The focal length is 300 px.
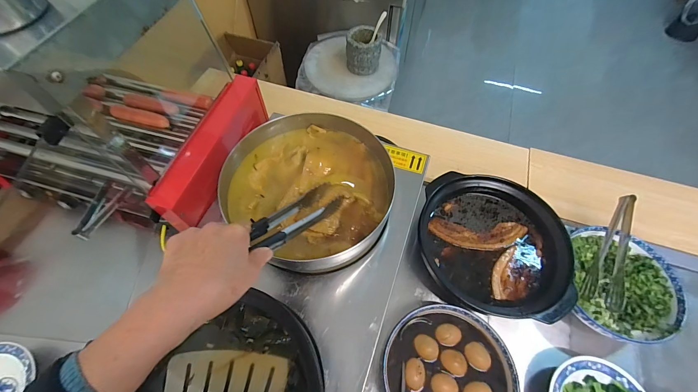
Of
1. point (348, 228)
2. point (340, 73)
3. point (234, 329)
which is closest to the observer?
point (234, 329)

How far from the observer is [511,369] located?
51.2 centimetres

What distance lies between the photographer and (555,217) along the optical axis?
595 millimetres

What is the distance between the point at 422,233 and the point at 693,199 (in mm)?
631

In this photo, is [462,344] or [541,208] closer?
[462,344]

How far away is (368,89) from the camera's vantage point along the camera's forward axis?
1.237 m

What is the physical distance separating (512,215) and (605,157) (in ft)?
5.142

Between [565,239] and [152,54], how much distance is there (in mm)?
1351

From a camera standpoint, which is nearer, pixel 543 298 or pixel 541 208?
pixel 543 298

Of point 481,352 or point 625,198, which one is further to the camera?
point 625,198

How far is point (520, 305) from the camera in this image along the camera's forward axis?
552 millimetres

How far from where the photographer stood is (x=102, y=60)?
14.90 inches

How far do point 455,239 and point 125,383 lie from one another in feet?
1.853

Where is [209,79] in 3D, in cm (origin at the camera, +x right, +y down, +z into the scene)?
(-42.9, -35.9, 93.9)

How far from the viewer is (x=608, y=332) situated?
0.545 meters

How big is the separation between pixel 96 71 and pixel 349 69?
1020 mm

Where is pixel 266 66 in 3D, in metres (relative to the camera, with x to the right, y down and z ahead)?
(-0.345, -0.542, 1.276)

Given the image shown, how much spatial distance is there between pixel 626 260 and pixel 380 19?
41.31 inches

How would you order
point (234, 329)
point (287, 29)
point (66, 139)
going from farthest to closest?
1. point (287, 29)
2. point (234, 329)
3. point (66, 139)

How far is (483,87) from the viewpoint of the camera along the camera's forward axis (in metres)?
2.018

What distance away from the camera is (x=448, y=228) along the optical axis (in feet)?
2.123

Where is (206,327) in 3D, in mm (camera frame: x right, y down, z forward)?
(-212, 197, 453)

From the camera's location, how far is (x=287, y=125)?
610 millimetres
